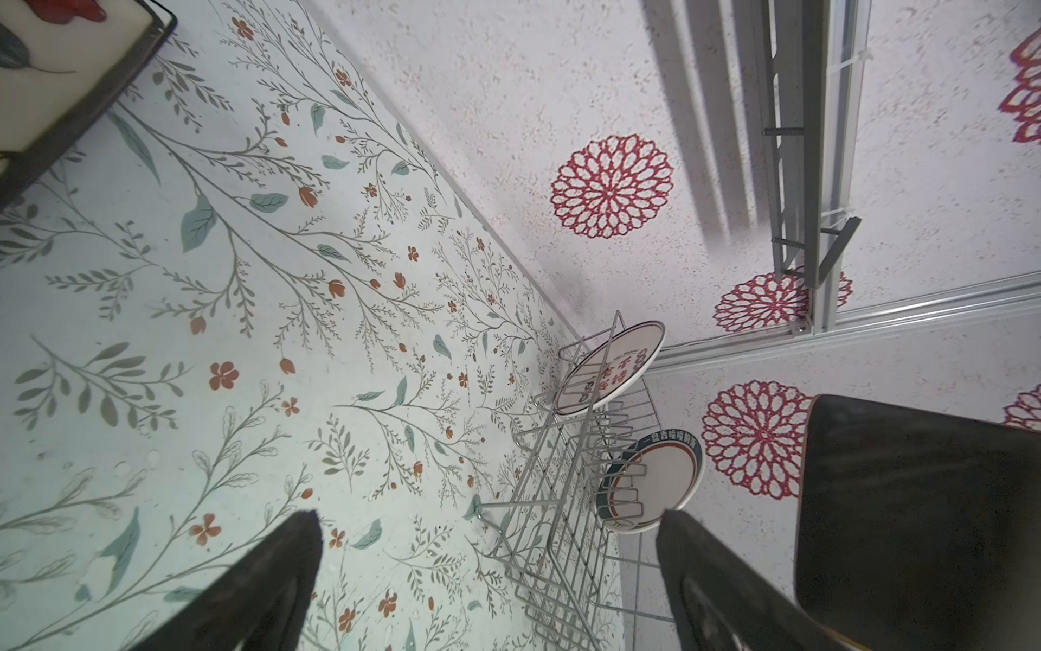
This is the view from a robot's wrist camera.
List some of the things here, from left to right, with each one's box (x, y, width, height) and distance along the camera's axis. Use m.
metal wire dish rack: [477, 312, 195, 339]; 0.499 m
white oval plate: [554, 321, 111, 95]; 0.527 m
white oval plate: [596, 429, 108, 104]; 0.576 m
metal wall rack: [754, 0, 106, 306]; 0.407 m

